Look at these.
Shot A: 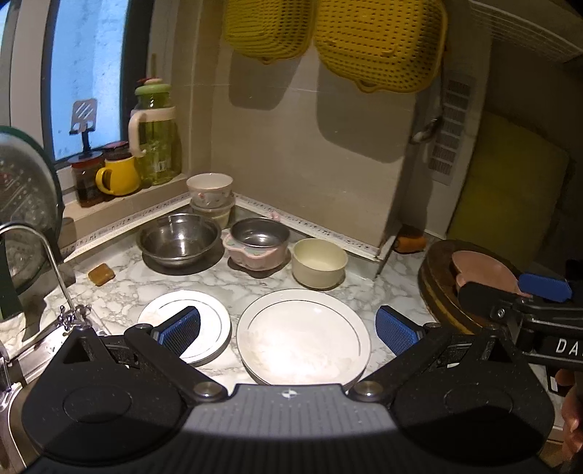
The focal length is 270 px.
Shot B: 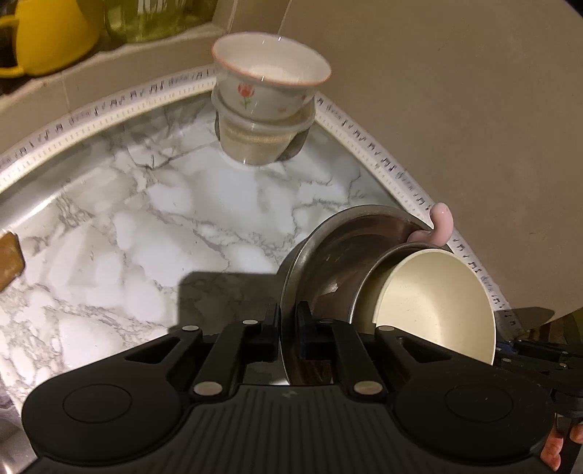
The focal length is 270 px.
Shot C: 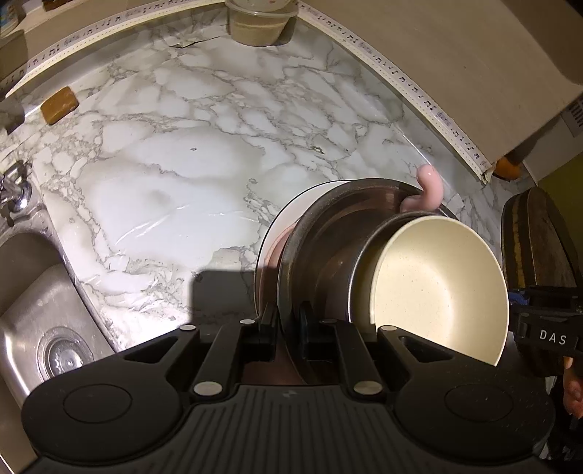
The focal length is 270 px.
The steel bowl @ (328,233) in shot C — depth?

6.5 in

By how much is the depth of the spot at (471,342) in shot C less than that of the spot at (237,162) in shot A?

19.9 in

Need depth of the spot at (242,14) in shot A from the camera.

15.5 in

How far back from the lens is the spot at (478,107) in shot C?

9.9 in

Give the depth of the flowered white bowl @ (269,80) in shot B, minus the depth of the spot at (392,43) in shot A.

-4.6 in

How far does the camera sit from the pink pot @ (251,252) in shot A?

19.3 in

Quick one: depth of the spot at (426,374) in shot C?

2.4 in

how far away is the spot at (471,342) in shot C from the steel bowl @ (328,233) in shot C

4.9 in

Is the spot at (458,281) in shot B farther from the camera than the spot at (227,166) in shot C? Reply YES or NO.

NO

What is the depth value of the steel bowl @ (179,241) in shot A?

22.8 in

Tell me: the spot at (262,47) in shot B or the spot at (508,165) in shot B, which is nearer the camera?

the spot at (508,165) in shot B

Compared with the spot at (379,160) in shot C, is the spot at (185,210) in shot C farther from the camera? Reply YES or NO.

NO

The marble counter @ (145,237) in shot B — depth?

8.8 in

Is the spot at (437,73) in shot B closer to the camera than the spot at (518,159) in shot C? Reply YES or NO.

YES

